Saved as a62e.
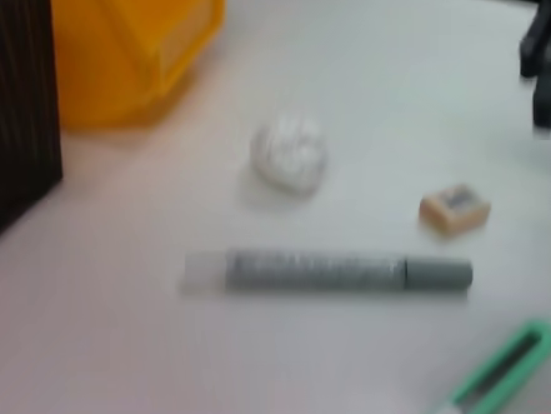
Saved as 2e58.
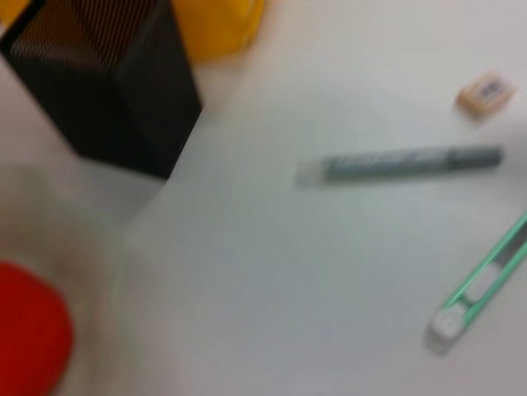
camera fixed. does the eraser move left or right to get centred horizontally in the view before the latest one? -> Left.
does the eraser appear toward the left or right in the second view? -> Right.
